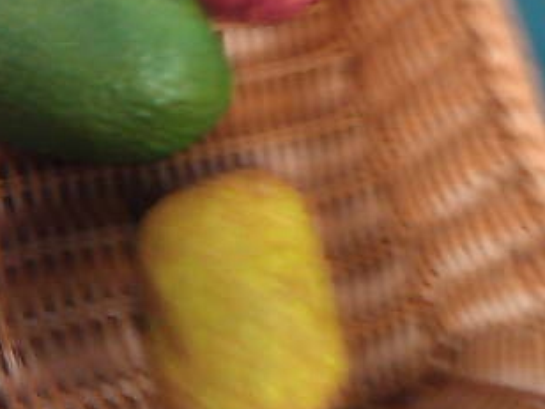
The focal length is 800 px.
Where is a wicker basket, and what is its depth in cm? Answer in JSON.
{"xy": [492, 271], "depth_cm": 24.1}
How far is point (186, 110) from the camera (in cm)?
21.3
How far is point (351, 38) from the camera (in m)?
0.274
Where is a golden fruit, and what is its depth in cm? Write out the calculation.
Location: (243, 305)
Edge pixels: (149, 328), (332, 288)
Apparent size = √((332 − 149)² + (328 − 288)²) = 187 px
True size ≈ 4.8 cm
Distance = focal length × true size / apparent size = 800 × 4.8 / 187 = 20.5 cm
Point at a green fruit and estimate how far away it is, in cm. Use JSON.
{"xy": [68, 48], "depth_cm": 19.9}
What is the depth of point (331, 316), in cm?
21.4
